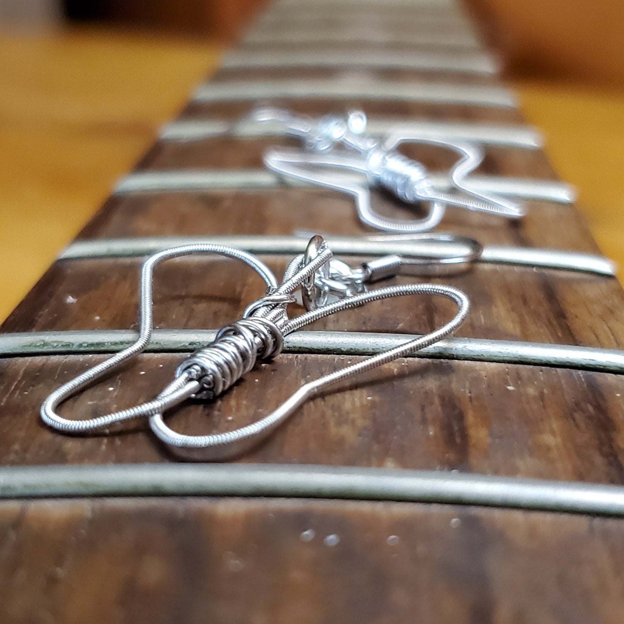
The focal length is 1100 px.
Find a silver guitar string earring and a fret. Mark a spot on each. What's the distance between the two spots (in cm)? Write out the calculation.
Silver guitar string earring: at (249, 345), depth ≈ 8.0 cm
Fret: at (346, 249), depth ≈ 10.6 cm
Gap in the image plane ≈ 1.2 cm
Depth gap = 10.6 - 8.0 = 2.6 cm
Distance = sqrt(gap in the image plane^2 + depth gap^2) = sqrt(1.2^2 + 2.6^2) = 2.9 cm
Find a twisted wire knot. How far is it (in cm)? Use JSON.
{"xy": [231, 355], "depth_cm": 7.9}
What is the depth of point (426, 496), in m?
0.074
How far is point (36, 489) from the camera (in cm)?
7.4
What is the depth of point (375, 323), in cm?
9.1
